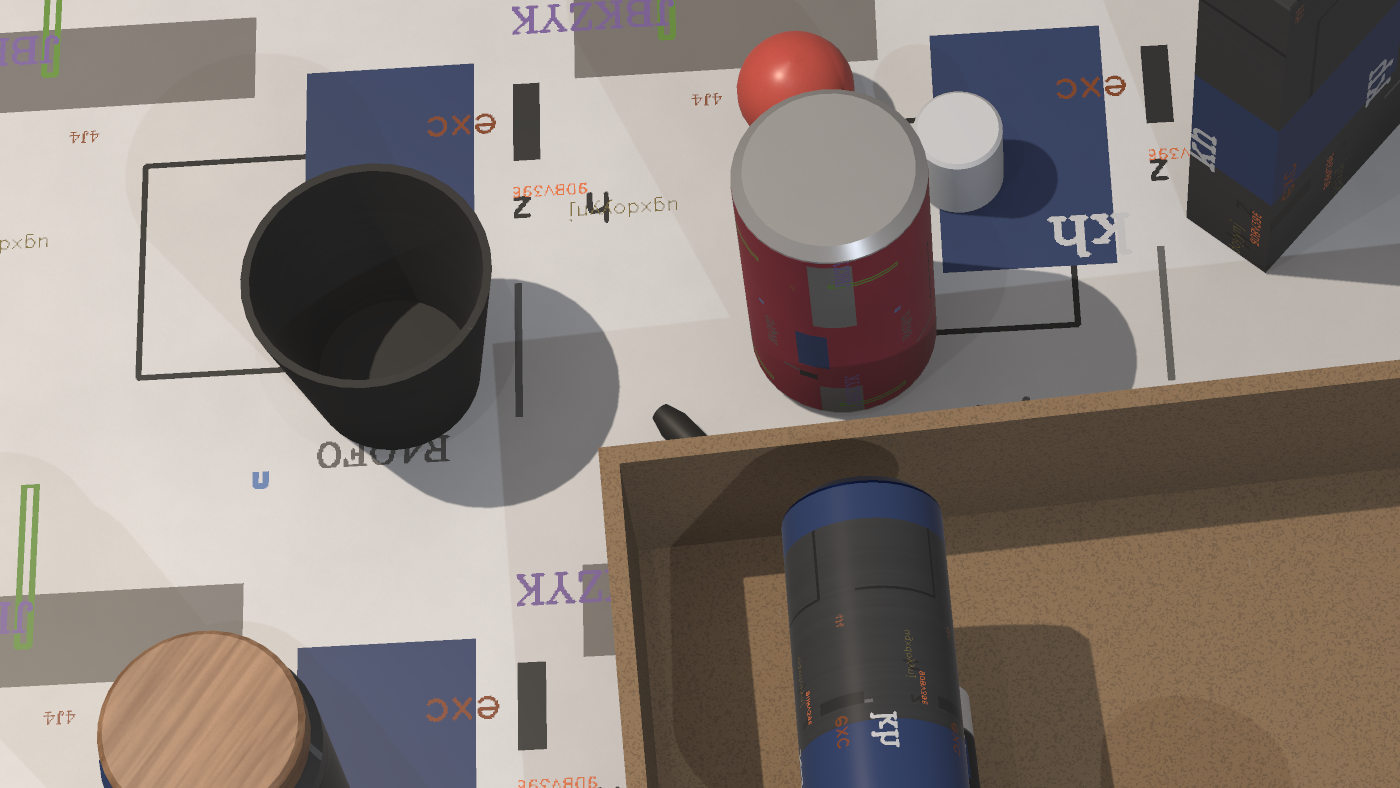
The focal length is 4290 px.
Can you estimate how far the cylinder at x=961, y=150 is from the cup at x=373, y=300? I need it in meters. The vector from the cup at x=373, y=300 to the cylinder at x=961, y=150 has a length of 0.2 metres.
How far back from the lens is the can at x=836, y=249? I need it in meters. In this image, the depth of the can at x=836, y=249 is roughly 1.4 metres.
